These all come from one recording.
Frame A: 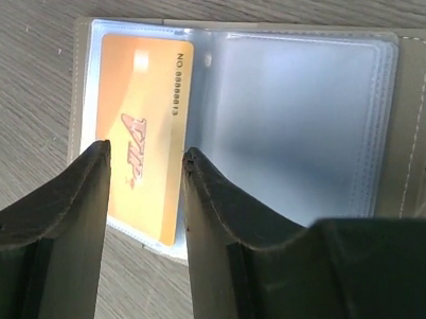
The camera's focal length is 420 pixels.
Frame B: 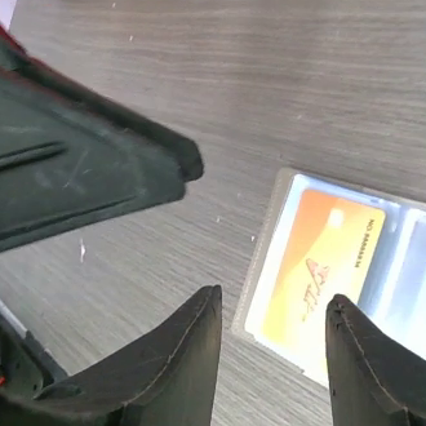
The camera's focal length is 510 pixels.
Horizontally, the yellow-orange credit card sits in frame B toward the right.
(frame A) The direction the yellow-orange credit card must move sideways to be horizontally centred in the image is right.
